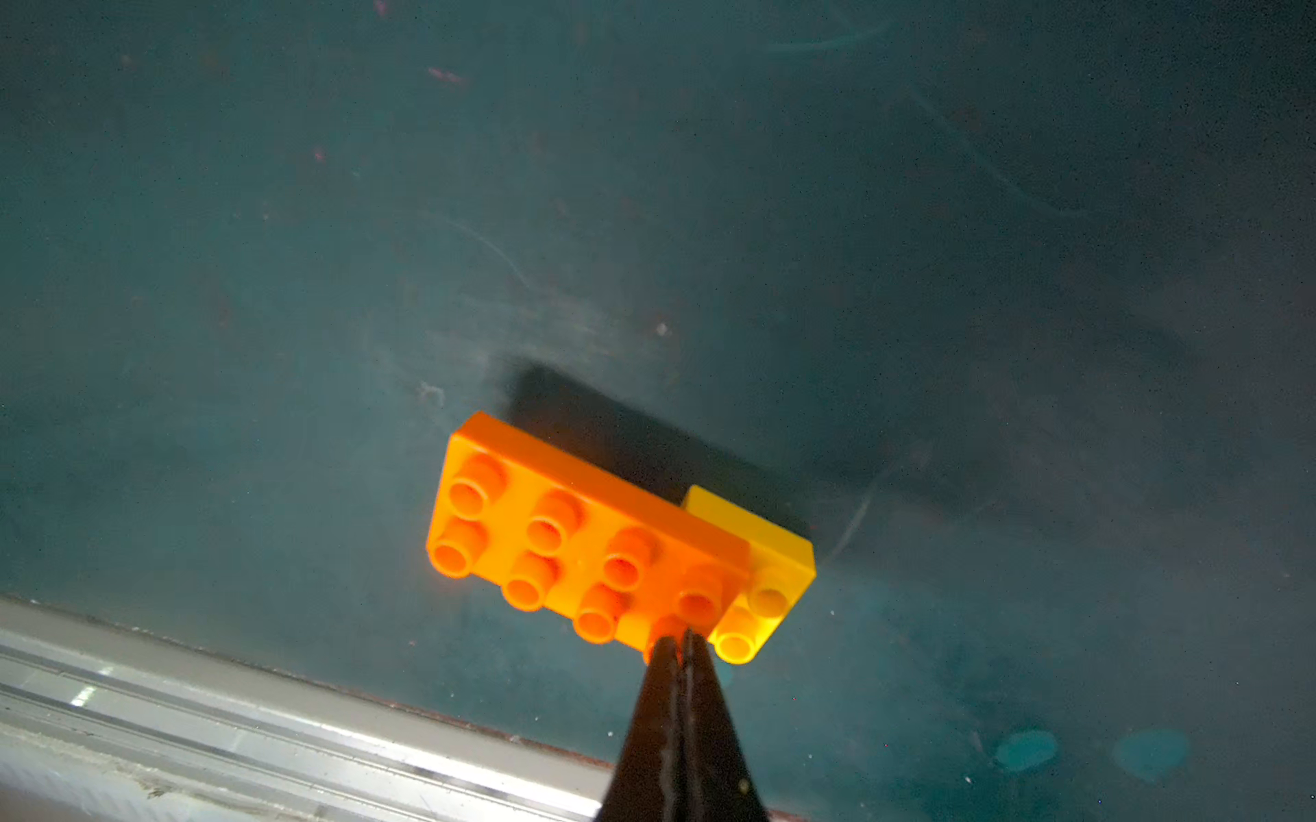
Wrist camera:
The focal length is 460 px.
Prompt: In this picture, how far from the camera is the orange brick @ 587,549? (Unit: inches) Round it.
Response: Approximately 4 in.

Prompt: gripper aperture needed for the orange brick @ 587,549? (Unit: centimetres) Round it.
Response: Roughly 3 cm.

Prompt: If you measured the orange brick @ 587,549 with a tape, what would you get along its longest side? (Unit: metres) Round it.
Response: It comes to about 0.06 m.

